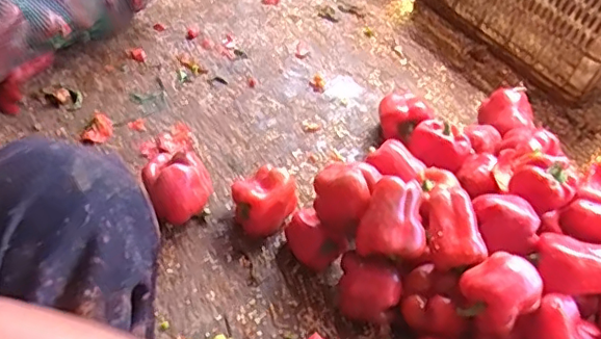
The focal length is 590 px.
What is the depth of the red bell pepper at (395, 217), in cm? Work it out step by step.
Edges: (391, 176), (391, 256)
Real span: about 10.0 cm
Span in pixels = 256 - 176 = 80 px
Depth = focal length * real span / span in pixels = 590 * 10.0 / 80 = 73.8 cm
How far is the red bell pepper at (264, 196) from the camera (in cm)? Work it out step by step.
Edges: (264, 164), (264, 236)
Real span: about 10.2 cm
Span in pixels = 236 - 164 = 72 px
Depth = focal length * real span / span in pixels = 590 * 10.2 / 72 = 83.6 cm
